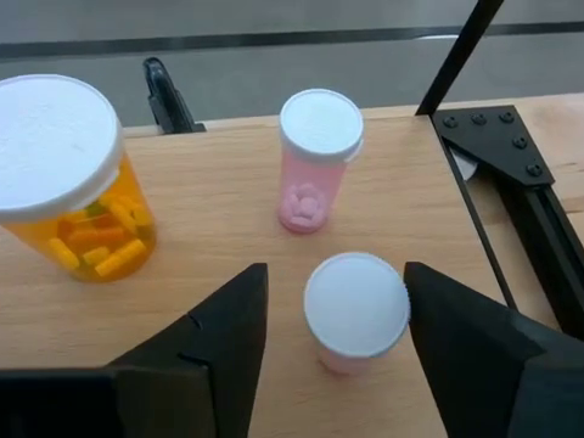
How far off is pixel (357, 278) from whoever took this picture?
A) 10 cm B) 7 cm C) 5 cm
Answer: A)
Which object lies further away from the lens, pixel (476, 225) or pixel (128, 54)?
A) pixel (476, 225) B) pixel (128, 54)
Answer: B)
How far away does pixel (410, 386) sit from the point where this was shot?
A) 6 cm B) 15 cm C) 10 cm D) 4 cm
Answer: B)
